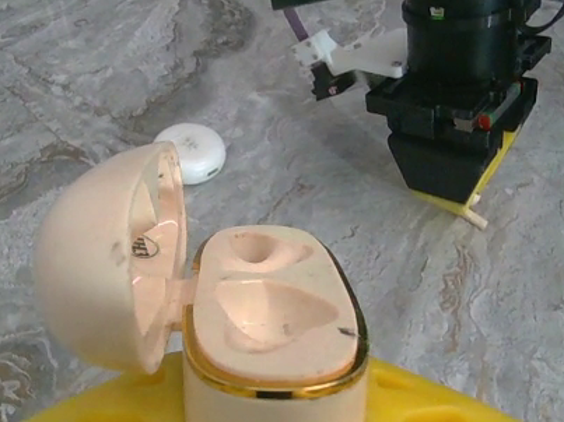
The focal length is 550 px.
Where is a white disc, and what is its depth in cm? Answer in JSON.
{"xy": [191, 150], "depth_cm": 36.0}
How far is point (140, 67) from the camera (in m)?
0.458
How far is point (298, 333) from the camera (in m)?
0.070
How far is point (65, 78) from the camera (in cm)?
44.3
